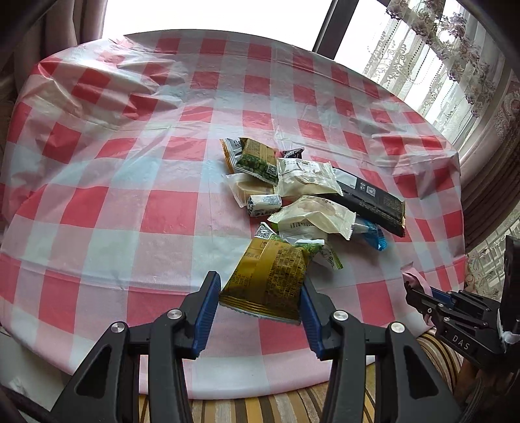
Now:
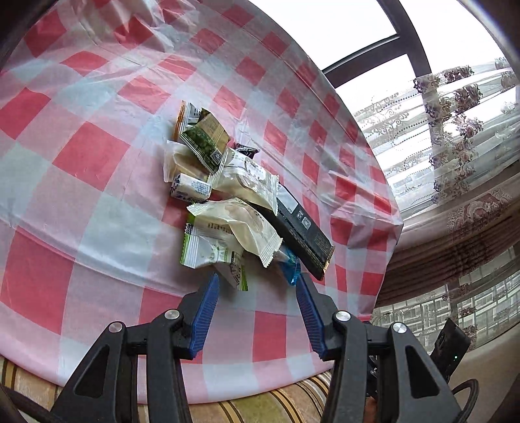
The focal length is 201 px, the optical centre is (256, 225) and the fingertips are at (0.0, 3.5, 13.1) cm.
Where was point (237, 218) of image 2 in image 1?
[311, 211]
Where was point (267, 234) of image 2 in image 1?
[341, 213]
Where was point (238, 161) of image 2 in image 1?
[291, 166]
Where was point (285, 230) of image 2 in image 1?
[355, 204]
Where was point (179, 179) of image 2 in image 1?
[251, 200]
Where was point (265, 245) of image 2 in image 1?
[342, 223]
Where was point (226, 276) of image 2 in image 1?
[320, 261]
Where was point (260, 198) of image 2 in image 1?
[323, 187]
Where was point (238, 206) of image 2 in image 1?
[308, 201]
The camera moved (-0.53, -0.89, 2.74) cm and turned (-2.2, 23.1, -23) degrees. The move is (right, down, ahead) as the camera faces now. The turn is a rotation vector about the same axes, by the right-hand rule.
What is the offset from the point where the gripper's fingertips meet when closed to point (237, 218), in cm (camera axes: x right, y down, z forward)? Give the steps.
Same point in image 1: (311, 211)
Lens distortion: small
Without the rotation = (311, 211) rotated by (2.2, -23.1, 23) degrees = (233, 210)
Parallax in y = 210 - 218 = -8 px, too small to triangulate
Estimated depth ≈ 17.0 cm
Right of the camera = (x - centre x) * depth / focal length = (237 - 256) * 17.0 / 201 = -1.6 cm
Down from the camera = (y - centre y) * depth / focal length = (218 - 225) * 17.0 / 201 = -0.6 cm
Offset = (right, down, depth) - fingertips = (-1.6, -0.6, 17.0) - (0.0, 3.5, 13.1) = (-1.6, -4.1, 3.9) cm
If I closed now, would that point be between the fingertips? no
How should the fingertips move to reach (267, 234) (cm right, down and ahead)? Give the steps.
Same point in image 1: (341, 213)
Lens distortion: too large to triangulate
Estimated depth ≈ 18.1 cm
Right of the camera = (x - centre x) * depth / focal length = (267 - 256) * 18.1 / 201 = 1.0 cm
Down from the camera = (y - centre y) * depth / focal length = (234 - 225) * 18.1 / 201 = 0.8 cm
Offset = (right, down, depth) - fingertips = (1.0, 0.8, 18.1) - (0.0, 3.5, 13.1) = (1.0, -2.7, 5.0) cm
If I closed now, would that point be between the fingertips? no
